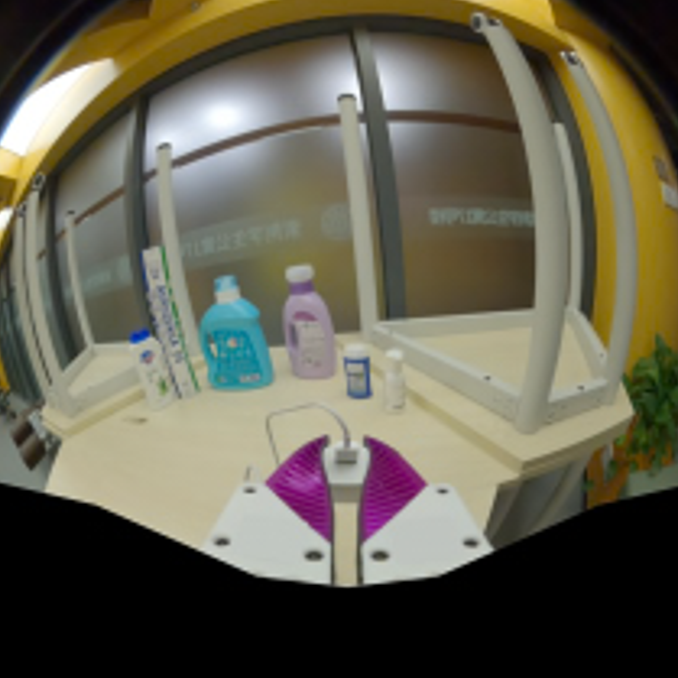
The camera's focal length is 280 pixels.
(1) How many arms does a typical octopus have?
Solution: Eight arms
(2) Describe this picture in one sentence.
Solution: A gripper with purple ridged fingers reaches over a pale wooden table holding several bottles and a white plug-like block with a cable, with upturned tables and frosted glass panels behind.
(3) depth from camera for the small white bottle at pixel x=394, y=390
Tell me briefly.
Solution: Depth: 0.514 m.
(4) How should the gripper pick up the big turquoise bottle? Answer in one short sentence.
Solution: Grip it firmly around its narrower upper part or cap and keep it upright as it lifts.
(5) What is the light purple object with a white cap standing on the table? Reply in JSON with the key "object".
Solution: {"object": "bottle"}
